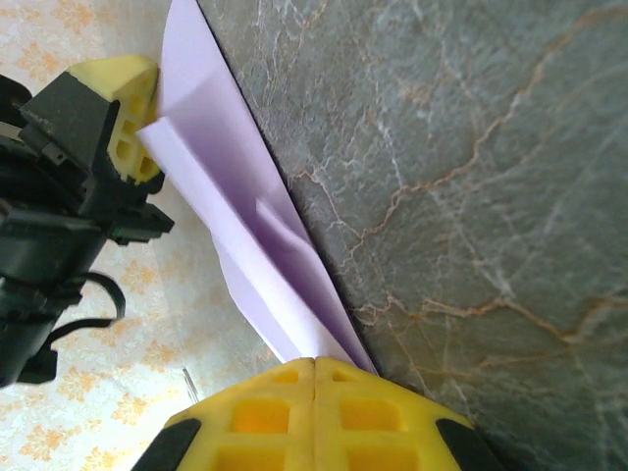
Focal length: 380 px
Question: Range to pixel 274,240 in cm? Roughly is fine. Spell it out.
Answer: Eleven centimetres

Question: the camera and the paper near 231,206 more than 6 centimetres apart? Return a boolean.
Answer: True

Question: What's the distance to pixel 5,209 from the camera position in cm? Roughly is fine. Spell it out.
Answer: Seventeen centimetres

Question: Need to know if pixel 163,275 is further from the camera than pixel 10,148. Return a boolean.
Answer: True

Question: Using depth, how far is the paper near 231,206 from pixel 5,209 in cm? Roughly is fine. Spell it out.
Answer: Twelve centimetres

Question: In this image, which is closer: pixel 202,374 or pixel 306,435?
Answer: Pixel 306,435

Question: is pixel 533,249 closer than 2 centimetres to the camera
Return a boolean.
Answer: False

